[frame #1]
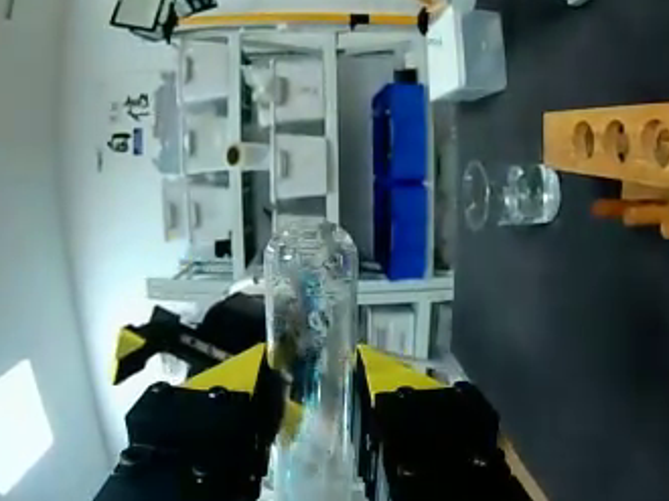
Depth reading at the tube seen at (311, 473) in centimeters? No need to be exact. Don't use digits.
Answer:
twelve centimetres
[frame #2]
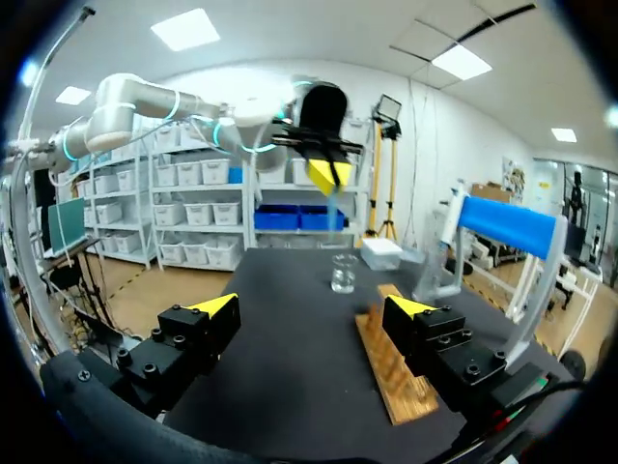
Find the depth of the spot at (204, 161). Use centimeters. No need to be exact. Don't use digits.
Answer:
one hundred sixty-five centimetres
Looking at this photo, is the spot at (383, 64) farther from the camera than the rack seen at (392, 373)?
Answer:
yes
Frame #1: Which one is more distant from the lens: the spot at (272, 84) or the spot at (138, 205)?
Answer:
the spot at (138, 205)
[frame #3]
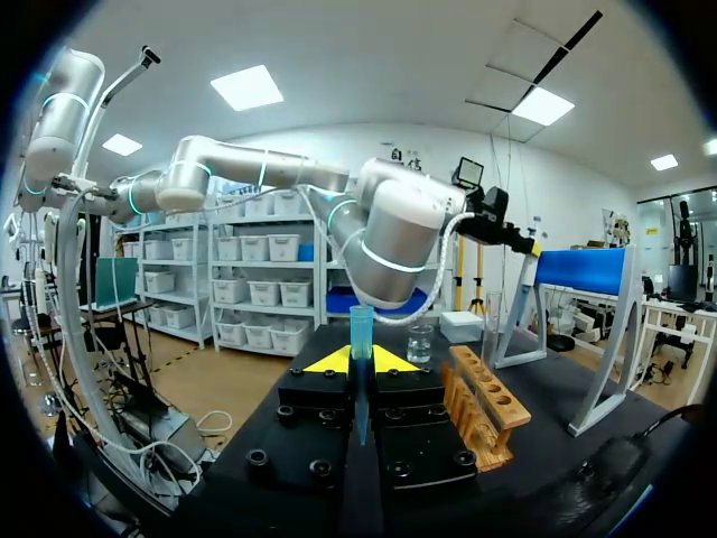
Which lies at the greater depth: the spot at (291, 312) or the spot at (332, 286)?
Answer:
the spot at (332, 286)
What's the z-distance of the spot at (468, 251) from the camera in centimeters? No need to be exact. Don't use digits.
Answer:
two hundred forty-two centimetres
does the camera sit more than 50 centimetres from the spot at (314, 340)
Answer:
yes
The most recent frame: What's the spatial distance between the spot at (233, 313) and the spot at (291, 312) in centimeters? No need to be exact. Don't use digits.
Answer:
ninety-four centimetres
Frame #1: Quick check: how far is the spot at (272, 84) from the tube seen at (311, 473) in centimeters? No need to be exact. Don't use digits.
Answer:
one hundred seventy centimetres
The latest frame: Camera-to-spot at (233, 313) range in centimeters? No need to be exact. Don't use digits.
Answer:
two hundred forty centimetres
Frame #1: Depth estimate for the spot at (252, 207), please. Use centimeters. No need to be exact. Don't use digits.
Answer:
two hundred twenty-one centimetres
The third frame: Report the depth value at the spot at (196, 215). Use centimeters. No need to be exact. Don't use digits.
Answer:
two hundred four centimetres
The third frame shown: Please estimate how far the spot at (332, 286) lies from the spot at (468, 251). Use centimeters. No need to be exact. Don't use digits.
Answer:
one hundred fifty-three centimetres
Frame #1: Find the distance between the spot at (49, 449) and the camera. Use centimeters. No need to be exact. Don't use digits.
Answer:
two hundred four centimetres
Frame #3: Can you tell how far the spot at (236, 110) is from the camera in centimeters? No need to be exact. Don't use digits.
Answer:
one hundred ninety-two centimetres
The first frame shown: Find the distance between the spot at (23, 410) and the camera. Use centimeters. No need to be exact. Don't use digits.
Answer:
one hundred seventy-eight centimetres
